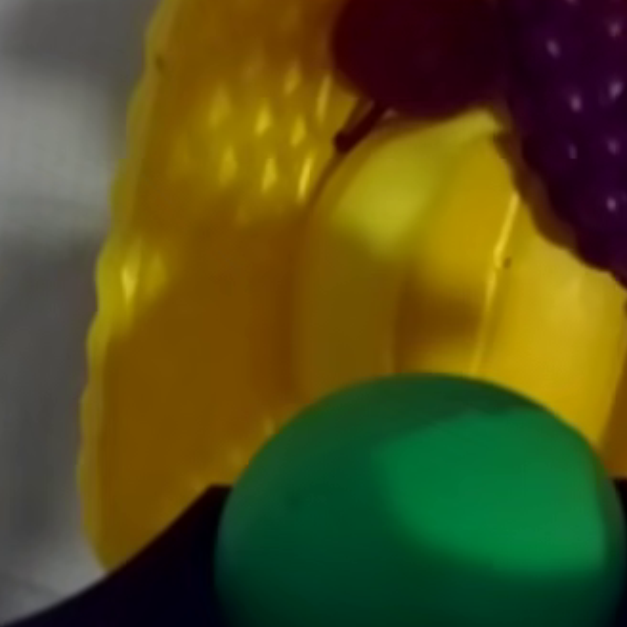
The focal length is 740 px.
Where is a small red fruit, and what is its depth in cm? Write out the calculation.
Location: (410, 33)
Edge pixels: (335, 18), (497, 59)
Size in pixels = sqrt((497 - 335)^2 + (59 - 18)^2) = 167 px
Actual size: about 5.0 cm
Distance = focal length * actual size / size in pixels = 740 * 5.0 / 167 = 22.2 cm
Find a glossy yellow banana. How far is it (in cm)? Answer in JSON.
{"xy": [429, 259], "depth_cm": 23.4}
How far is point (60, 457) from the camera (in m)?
0.295
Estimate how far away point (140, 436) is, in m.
0.186
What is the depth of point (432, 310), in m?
0.236
